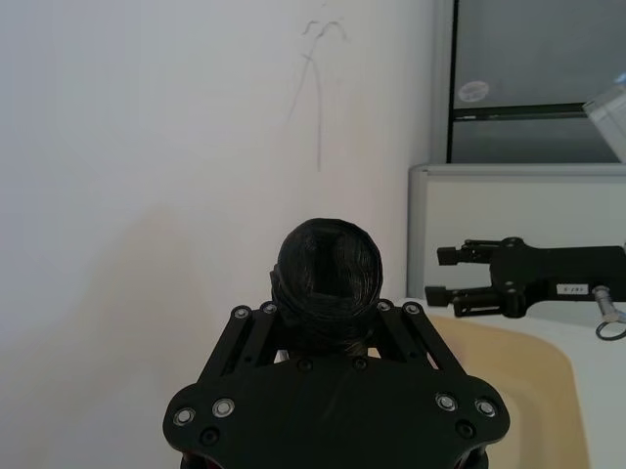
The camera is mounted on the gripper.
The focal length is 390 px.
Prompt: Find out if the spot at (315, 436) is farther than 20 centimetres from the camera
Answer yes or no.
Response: no

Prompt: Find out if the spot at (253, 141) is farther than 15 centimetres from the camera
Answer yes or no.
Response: yes

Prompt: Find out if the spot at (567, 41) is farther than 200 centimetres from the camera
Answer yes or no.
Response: no

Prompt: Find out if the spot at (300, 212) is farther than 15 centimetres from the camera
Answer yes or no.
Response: yes

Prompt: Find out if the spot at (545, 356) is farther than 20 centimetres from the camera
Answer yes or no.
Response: yes

